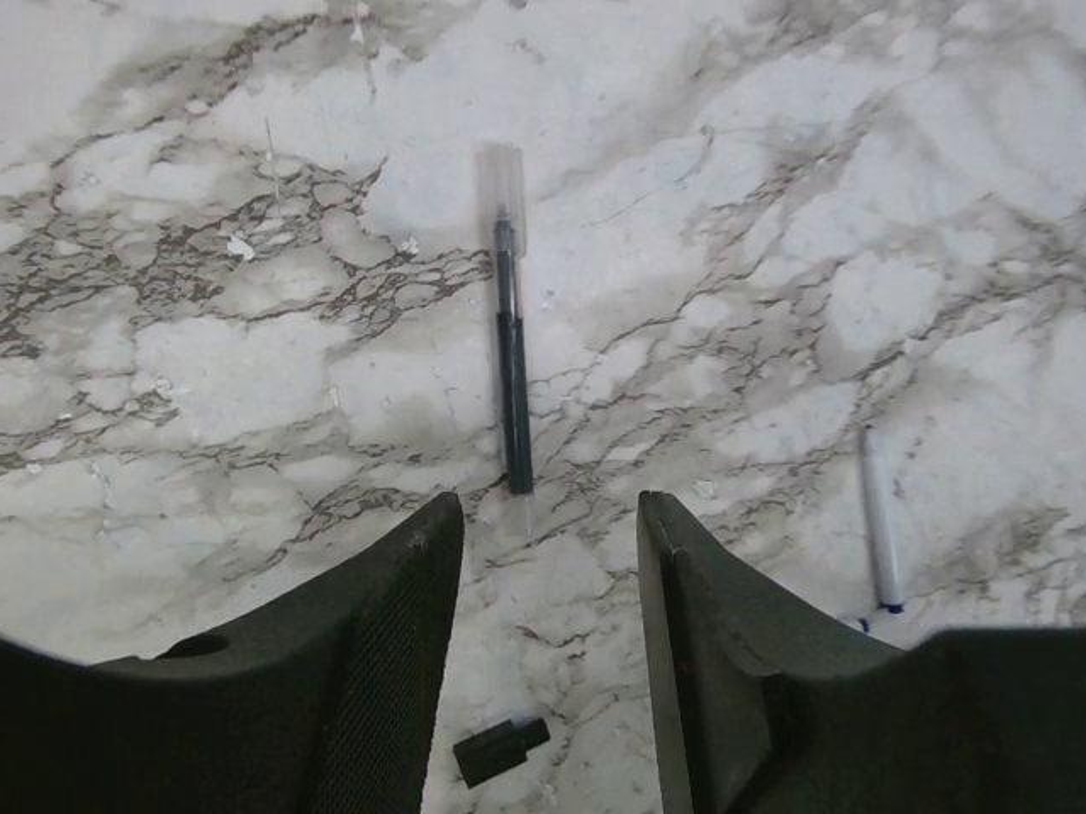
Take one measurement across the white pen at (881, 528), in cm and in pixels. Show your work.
Actual size ~ 8.4 cm
Opposite edges: (867, 424), (893, 612)
Apparent size = sqrt((893 - 867)**2 + (612 - 424)**2) = 190 px
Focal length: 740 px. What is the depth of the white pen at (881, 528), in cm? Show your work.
Distance = focal length * actual size / apparent size = 740 * 8.4 / 190 = 32.7 cm
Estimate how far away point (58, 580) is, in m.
0.222
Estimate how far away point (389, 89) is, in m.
0.258
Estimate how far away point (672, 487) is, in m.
0.294
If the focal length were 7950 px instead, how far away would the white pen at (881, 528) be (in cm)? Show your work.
Distance = focal length * actual size / apparent size = 7950 * 8.4 / 190 = 351.5 cm
